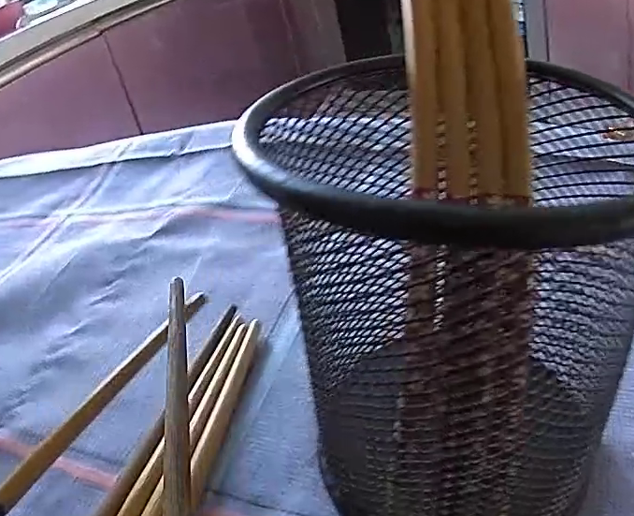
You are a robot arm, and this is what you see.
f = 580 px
1. The spot at <52, 119> and the spot at <44, 432>: which one is nearer to the camera? Use a full sentence.
Of the spot at <52, 119> and the spot at <44, 432>, the camera is closer to the spot at <44, 432>.
2. From this vantage point, how far off is the spot at <83, 152>? Use a full sentence.
Looking through the camera, the spot at <83, 152> is about 15.4 inches away.
3. Report the depth difference of the spot at <266, 7> with respect to the spot at <396, 497>. Use a full sentence.
Behind the spot at <396, 497>, at a greater camera distance, sits the spot at <266, 7>, by 69.0 inches.
4. Give the depth of the spot at <450, 344> relative to the camera. Use a full sentence.
The range from the camera to the spot at <450, 344> is 3.6 inches.
5. Checking: how far is the spot at <473, 3> from my camera right now? Use a full sentence.
The scene depth at the spot at <473, 3> is 5.0 inches.
